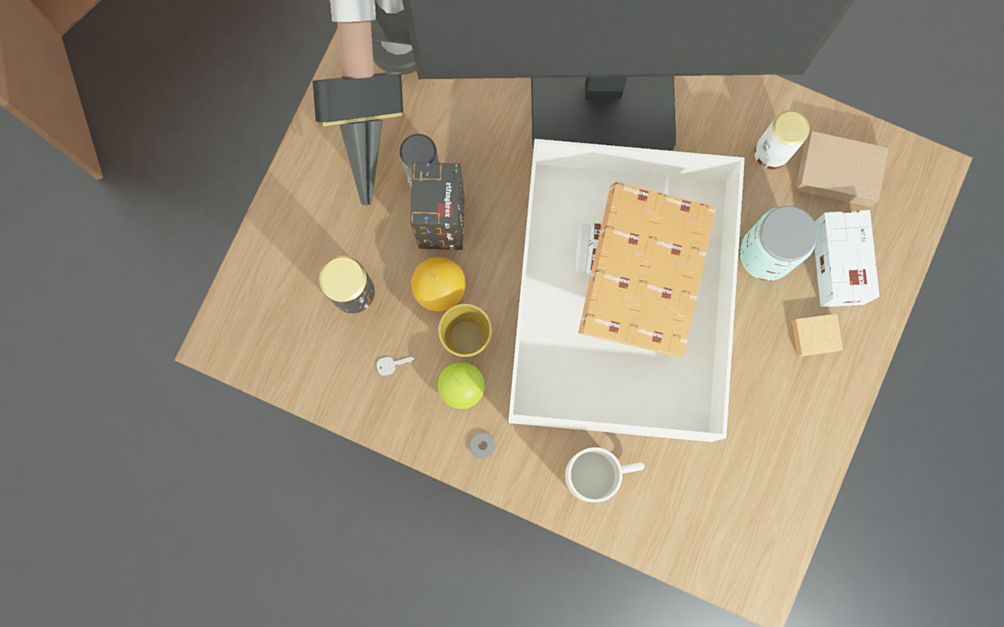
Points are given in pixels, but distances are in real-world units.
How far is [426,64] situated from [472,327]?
1.299 feet

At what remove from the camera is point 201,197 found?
2738 mm

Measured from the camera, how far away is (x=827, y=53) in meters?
2.784

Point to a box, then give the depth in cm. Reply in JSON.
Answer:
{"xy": [842, 168], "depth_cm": 180.4}

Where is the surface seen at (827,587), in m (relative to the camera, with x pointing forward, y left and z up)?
(2.605, -0.700, -0.591)

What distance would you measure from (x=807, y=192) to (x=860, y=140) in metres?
0.118

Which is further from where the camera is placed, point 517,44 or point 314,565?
point 314,565

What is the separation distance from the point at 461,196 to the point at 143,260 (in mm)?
1229

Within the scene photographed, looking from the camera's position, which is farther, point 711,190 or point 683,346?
point 711,190

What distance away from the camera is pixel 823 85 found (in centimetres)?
277.3

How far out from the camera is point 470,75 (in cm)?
171.3

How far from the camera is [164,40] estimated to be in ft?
9.165

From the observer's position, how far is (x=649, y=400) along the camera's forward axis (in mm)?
1792

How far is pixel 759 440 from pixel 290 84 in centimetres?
149.7

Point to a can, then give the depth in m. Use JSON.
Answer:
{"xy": [347, 284], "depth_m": 1.698}

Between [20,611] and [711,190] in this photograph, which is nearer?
[711,190]

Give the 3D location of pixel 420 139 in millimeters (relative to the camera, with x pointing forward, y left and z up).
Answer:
(1717, 115, 248)

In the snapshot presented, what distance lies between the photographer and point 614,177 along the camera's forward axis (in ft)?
6.046

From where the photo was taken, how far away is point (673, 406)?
1.791 metres
